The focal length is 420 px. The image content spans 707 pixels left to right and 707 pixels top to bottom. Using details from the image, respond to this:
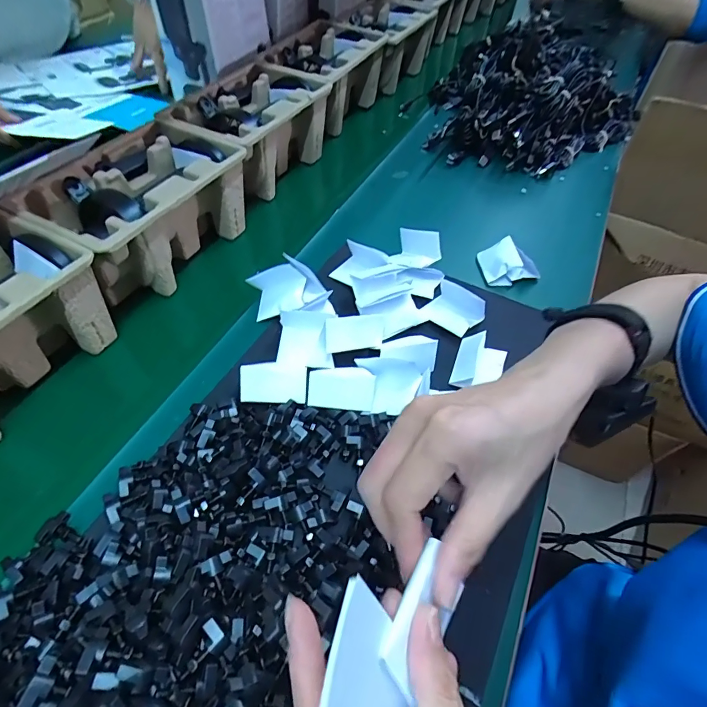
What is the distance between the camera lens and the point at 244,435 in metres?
0.354

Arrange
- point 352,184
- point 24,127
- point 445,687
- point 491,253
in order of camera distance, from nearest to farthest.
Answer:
point 445,687 < point 491,253 < point 24,127 < point 352,184

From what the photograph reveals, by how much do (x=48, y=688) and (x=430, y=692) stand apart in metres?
0.210

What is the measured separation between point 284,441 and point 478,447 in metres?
0.203

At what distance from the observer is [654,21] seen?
986mm

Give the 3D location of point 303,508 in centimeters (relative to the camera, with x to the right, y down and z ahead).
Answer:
(-4.0, 12.3, 32.7)

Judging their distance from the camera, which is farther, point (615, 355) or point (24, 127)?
point (24, 127)

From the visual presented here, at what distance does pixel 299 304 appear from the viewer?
46.0cm

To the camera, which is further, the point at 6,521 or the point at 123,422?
the point at 123,422

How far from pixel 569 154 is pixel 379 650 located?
0.803 m

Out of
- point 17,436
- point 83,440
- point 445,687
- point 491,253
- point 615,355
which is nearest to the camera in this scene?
point 445,687

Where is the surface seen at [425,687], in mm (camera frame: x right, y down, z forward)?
(27, 128, 157)

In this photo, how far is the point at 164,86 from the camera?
0.802 m

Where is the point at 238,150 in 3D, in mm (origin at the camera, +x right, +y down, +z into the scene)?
(-134, -236, 498)

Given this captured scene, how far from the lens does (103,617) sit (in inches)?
9.65

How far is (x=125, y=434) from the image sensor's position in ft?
1.584

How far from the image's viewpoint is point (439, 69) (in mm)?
1154

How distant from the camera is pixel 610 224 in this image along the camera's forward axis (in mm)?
759

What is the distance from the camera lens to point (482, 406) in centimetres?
20.5

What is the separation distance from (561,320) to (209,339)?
0.427 metres

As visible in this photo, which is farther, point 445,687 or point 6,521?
point 6,521

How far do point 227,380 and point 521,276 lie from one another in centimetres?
37.2

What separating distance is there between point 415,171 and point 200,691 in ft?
2.291
